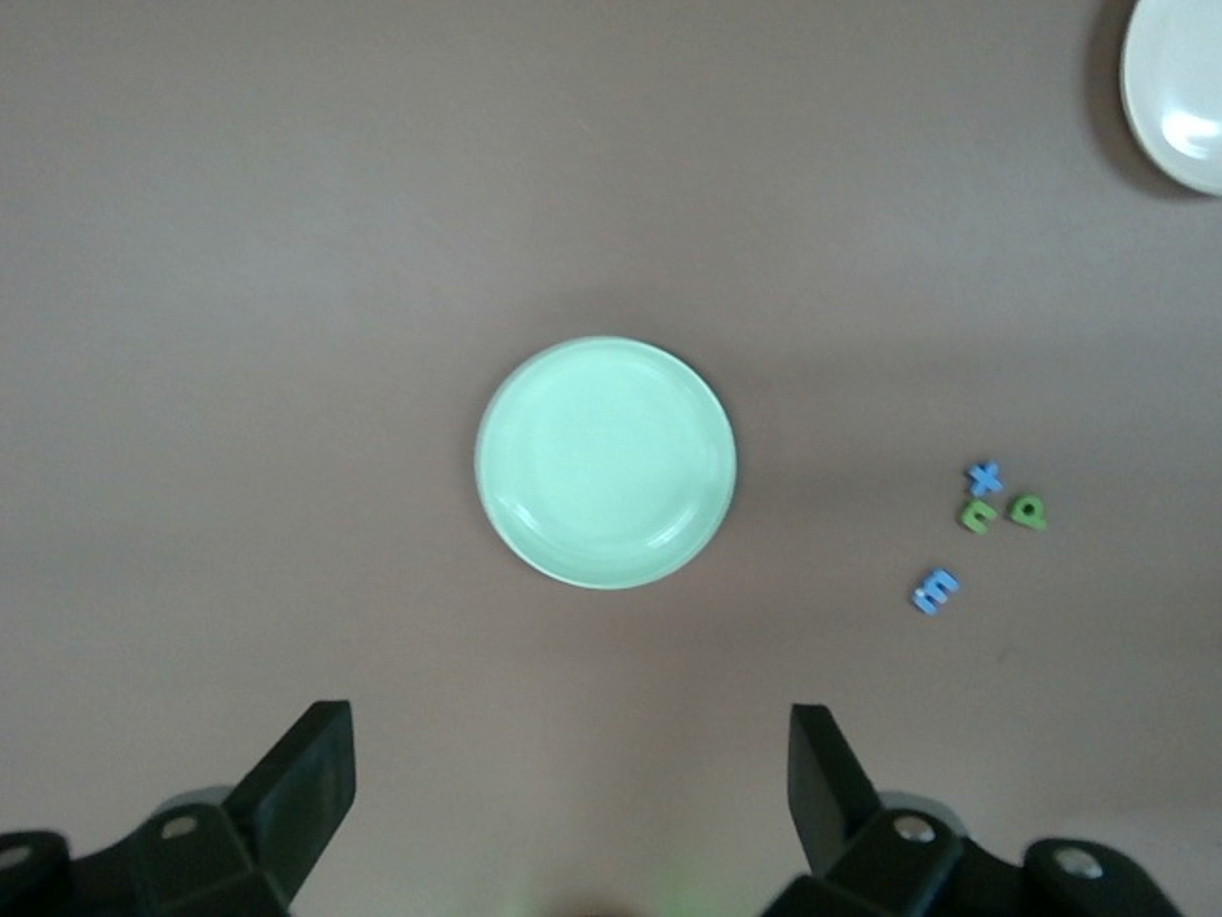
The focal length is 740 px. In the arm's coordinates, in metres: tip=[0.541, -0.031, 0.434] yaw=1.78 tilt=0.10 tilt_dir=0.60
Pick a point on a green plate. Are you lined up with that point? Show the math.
Green plate: at (604, 449)
Spot straight below the gripper: (583, 447)
Gap right in the picture ≈ 0.017 m
Gap up in the picture ≈ -0.003 m
Picture right, in the arm's axes = (cos(yaw), sin(yaw)) = (cos(1.78), sin(1.78)) = (-0.208, 0.978)
Picture up, in the arm's axes = (-sin(yaw), cos(yaw)) = (-0.978, -0.208)
Move = gap right · picture right + gap up · picture up = 0.017 · (-0.208, 0.978) + (-0.003) · (-0.978, -0.208) = (-0.001, 0.017) m
Goal = tip + move = (0.541, -0.031) + (-0.001, 0.017) = (0.540, -0.014) m
Distance to move = √((-0.001)² + 0.017²) = 0.017 m
Lined up (within 0.02 m)? 0.017 < 0.02, so yes
